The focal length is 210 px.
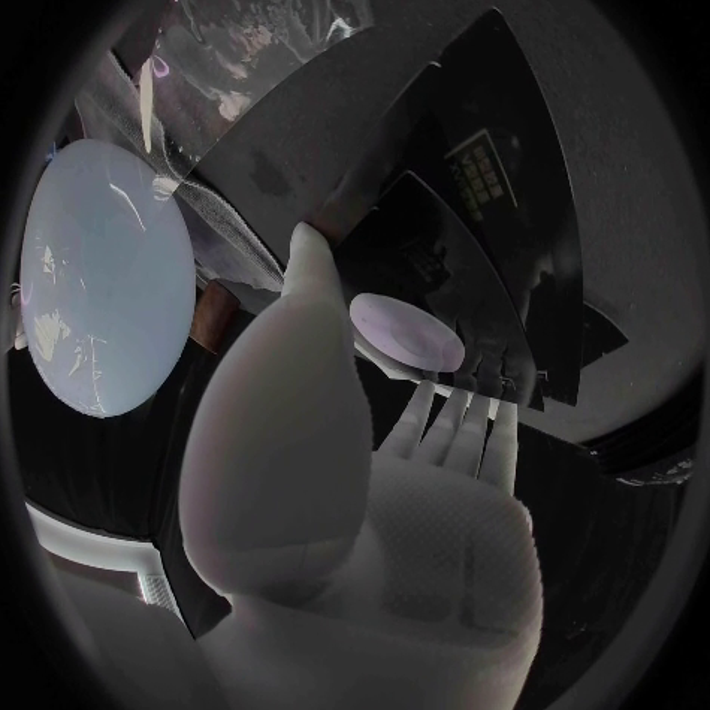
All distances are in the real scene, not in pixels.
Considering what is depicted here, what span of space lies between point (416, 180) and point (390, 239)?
27 mm

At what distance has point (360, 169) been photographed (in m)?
0.065

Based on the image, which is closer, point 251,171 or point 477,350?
point 251,171

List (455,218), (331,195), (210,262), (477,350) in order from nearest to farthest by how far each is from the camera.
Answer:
(455,218), (331,195), (477,350), (210,262)

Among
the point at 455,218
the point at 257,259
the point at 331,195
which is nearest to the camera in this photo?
the point at 455,218

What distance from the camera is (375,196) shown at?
72mm

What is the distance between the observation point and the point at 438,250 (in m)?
0.074

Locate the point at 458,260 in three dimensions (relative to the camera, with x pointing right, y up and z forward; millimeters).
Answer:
(42, 31, 73)

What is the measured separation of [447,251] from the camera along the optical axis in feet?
0.237

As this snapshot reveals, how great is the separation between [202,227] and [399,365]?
0.791 feet

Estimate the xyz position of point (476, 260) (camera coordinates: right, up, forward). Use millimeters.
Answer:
(48, 30, 68)

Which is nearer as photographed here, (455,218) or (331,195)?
(455,218)

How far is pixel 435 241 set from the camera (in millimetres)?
72

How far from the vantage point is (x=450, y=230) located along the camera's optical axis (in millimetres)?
65

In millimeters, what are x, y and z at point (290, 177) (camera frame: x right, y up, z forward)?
(-31, 69, 81)

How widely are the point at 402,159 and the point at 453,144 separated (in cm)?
1.8

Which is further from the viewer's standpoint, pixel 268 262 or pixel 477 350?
pixel 268 262

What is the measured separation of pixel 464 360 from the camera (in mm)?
124

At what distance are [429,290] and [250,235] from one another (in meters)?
0.138

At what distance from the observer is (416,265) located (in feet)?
0.285

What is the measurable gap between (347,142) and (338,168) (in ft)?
0.038

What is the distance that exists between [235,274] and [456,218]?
0.914 ft

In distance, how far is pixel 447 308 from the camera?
0.319 ft
